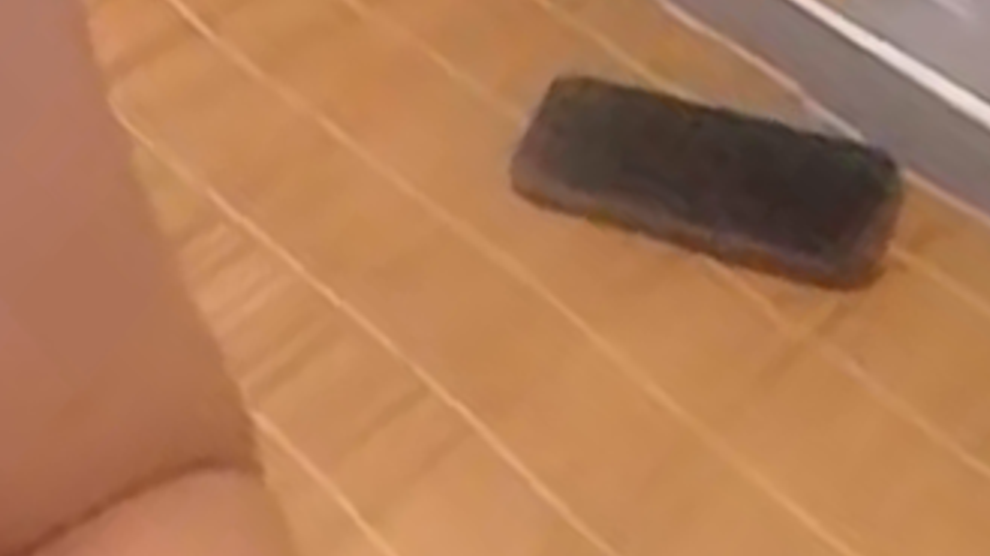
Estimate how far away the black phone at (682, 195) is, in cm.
85.2
